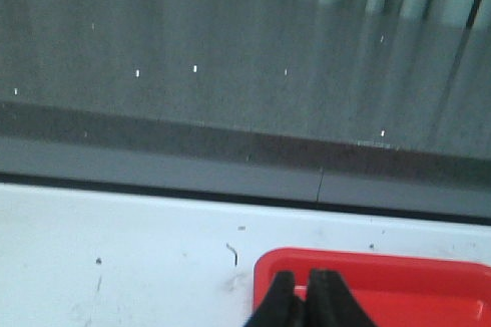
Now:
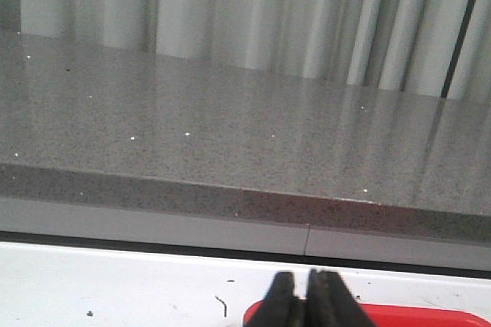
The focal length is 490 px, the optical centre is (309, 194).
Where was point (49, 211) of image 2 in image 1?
[53, 152]
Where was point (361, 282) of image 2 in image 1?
[375, 231]
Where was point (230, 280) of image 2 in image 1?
[241, 227]
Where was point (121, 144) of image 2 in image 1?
[126, 80]
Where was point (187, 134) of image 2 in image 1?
[195, 69]
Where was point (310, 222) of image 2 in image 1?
[323, 167]
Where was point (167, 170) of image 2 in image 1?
[174, 110]
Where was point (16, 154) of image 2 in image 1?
[16, 91]
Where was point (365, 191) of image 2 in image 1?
[382, 133]
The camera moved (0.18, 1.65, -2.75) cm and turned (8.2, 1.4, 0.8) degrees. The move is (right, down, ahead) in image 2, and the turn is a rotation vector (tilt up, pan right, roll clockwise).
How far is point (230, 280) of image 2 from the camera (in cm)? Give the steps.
Same point in image 1: (241, 227)
Lens distortion: small
Corrected for the turn = (241, 227) rotated by (-8.2, -1.4, -0.8) degrees = (228, 300)
Shift in y = 300 - 280 = 20 px
Pixels from centre = 300 - 194 = 106 px
Depth = (focal length * move down - pixels from centre * move ahead) / shift = (490 * 1.65 - 106 * (-2.75)) / 20 = (808.5 - (-291.5)) / 20 = 1100 / 20 = 55.0 cm
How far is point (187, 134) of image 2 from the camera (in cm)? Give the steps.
Same point in image 1: (195, 69)
Lens distortion: small
Corrected for the turn = (195, 69) rotated by (-8.2, -1.4, -0.8) degrees = (184, 143)
Shift in y = 143 - 134 = 9 px, too small to triangulate
Depth ~ 68.6 cm
